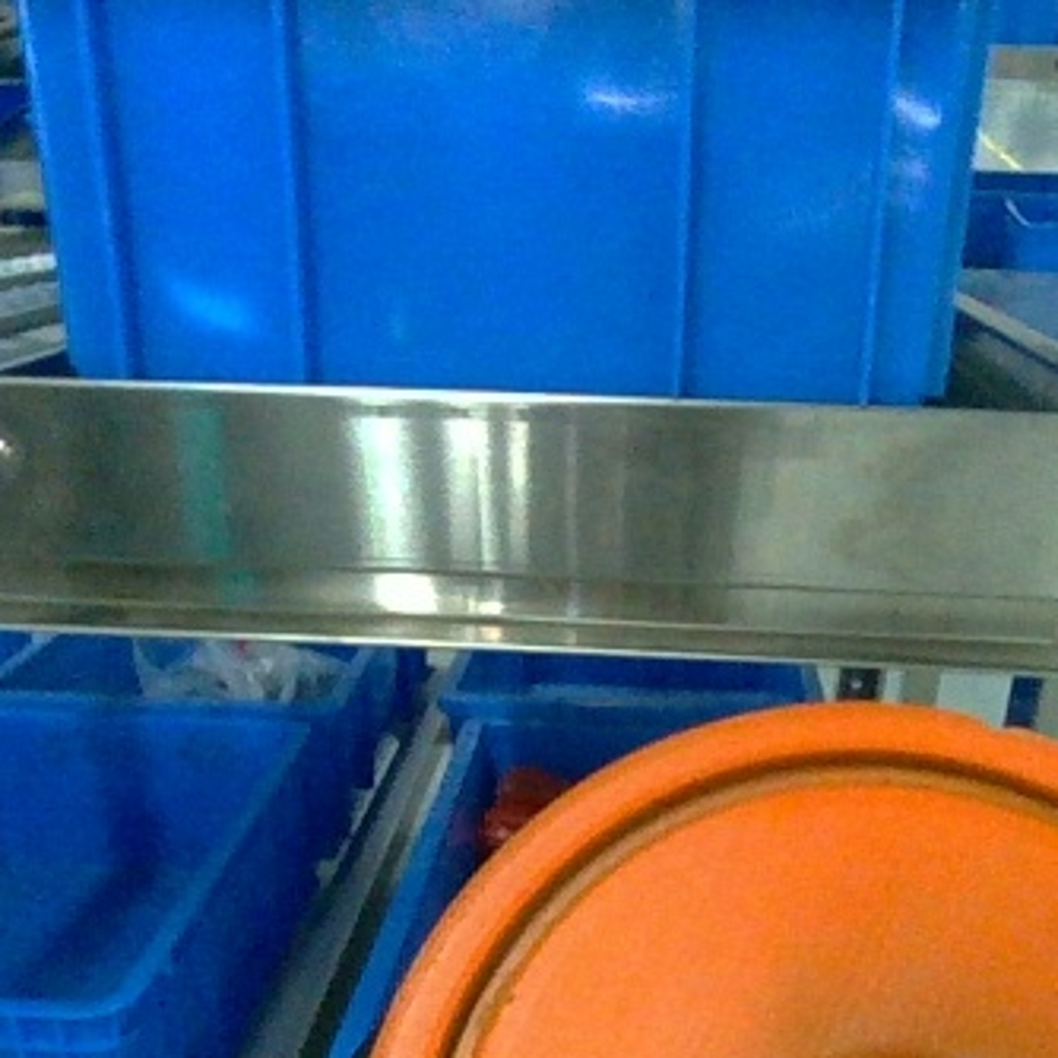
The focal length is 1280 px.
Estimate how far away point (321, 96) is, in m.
0.420
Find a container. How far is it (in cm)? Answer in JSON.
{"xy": [543, 140], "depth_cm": 42.2}
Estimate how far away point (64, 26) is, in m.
0.417
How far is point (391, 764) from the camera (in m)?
1.323
